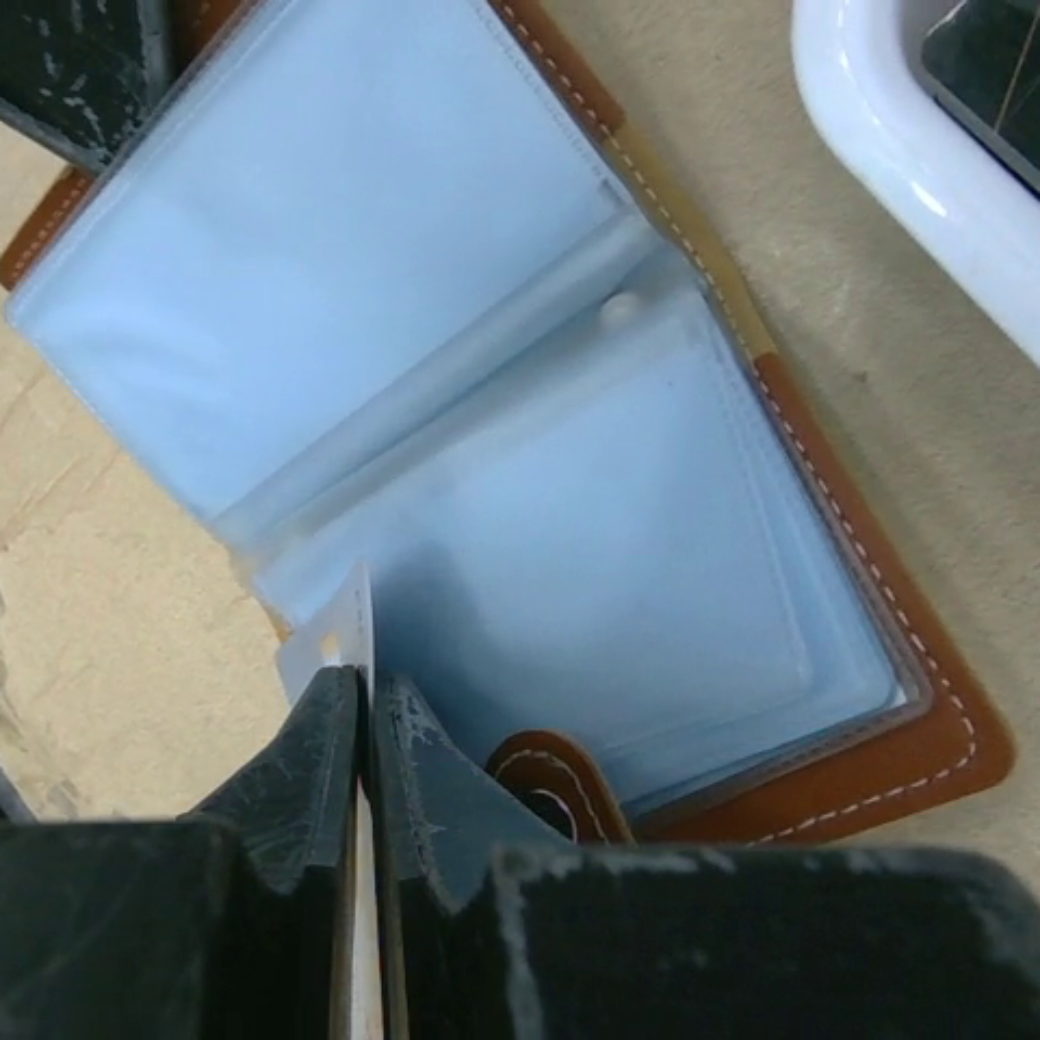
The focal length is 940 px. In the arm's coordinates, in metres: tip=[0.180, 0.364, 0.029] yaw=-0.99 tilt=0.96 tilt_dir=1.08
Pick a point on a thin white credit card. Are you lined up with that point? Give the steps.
Thin white credit card: at (347, 629)
Spot straight below the gripper: (440, 681)
Offset right in the picture ≈ -0.006 m
Offset up in the picture ≈ 0.010 m
Picture right, in the arm's axes = (cos(yaw), sin(yaw)) = (cos(-0.99), sin(-0.99)) = (0.549, -0.836)
Picture up, in the arm's axes = (-sin(yaw), cos(yaw)) = (0.836, 0.549)
Move = offset right * picture right + offset up * picture up = -0.006 * (0.549, -0.836) + 0.010 * (0.836, 0.549) = (0.005, 0.011) m
Goal = tip + move = (0.180, 0.364) + (0.005, 0.011) = (0.185, 0.375) m
Length of the move = sqrt(0.005^2 + 0.011^2) = 0.012 m
Lined up (within 0.02 m)? 0.012 < 0.02, so yes
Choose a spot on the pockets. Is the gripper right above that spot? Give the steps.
Pockets: at (488, 434)
Spot straight below the gripper: (440, 681)
Offset right in the picture ≈ 0.017 m
Offset up in the picture ≈ 0.041 m
Picture right, in the arm's axes = (cos(yaw), sin(yaw)) = (cos(-0.99), sin(-0.99)) = (0.549, -0.836)
Picture up, in the arm's axes = (-sin(yaw), cos(yaw)) = (0.836, 0.549)
Move = offset right * picture right + offset up * picture up = 0.017 * (0.549, -0.836) + 0.041 * (0.836, 0.549) = (0.044, 0.008) m
Goal = tip + move = (0.180, 0.364) + (0.044, 0.008) = (0.224, 0.372) m
Length of the move = sqrt(0.044^2 + 0.008^2) = 0.045 m
Lined up (within 0.02 m)? 0.045 >= 0.02, so no
